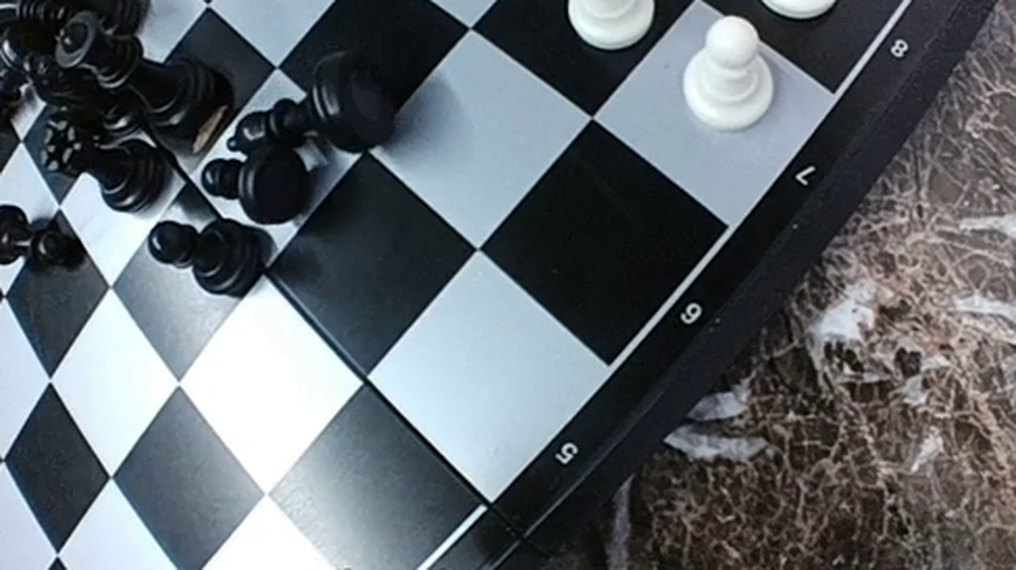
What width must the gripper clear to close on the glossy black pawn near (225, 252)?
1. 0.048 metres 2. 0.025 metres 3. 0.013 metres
3.
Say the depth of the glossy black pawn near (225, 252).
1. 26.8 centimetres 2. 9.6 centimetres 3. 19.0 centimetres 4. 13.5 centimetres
4.
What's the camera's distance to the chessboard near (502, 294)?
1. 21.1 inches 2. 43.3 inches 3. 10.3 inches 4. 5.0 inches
4.
